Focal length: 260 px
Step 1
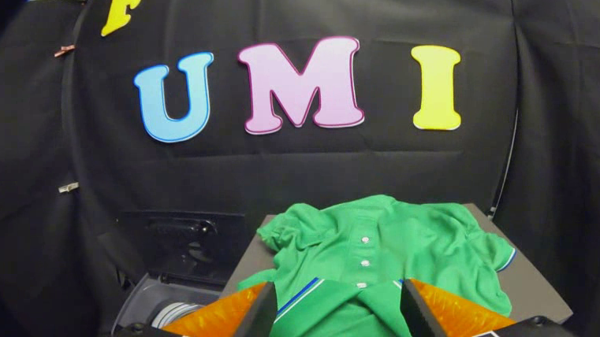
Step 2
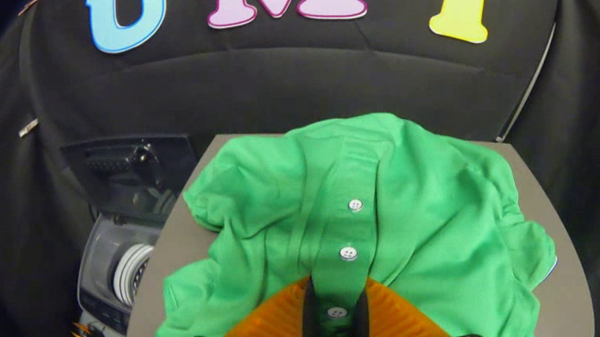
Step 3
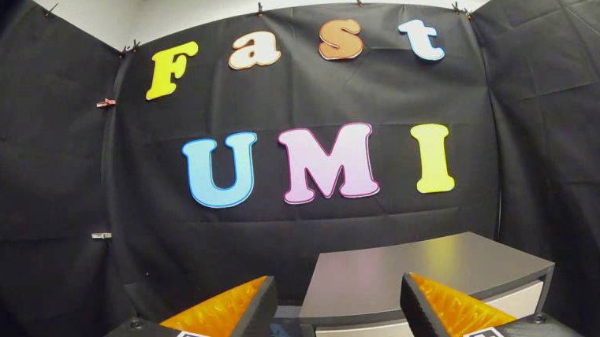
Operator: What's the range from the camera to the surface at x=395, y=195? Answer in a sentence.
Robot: The z-distance from the camera to the surface at x=395, y=195 is 904 millimeters.
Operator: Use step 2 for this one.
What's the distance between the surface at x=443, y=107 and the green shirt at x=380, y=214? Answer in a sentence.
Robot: The segment joining the surface at x=443, y=107 and the green shirt at x=380, y=214 has a length of 602 millimeters.
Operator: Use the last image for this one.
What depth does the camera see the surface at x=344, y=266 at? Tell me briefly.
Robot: The scene depth at the surface at x=344, y=266 is 457 millimeters.
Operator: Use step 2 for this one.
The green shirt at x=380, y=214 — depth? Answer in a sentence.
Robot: The scene depth at the green shirt at x=380, y=214 is 157 millimeters.
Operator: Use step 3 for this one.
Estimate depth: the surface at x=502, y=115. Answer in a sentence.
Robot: The range from the camera to the surface at x=502, y=115 is 811 millimeters.
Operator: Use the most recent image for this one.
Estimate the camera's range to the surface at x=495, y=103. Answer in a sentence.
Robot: From the look of it, the surface at x=495, y=103 is 836 millimeters from the camera.
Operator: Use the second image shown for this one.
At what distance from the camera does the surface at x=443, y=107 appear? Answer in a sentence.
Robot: Measured from the camera, the surface at x=443, y=107 is 605 millimeters away.
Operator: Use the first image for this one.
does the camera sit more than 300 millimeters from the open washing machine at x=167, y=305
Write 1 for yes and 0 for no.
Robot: 1
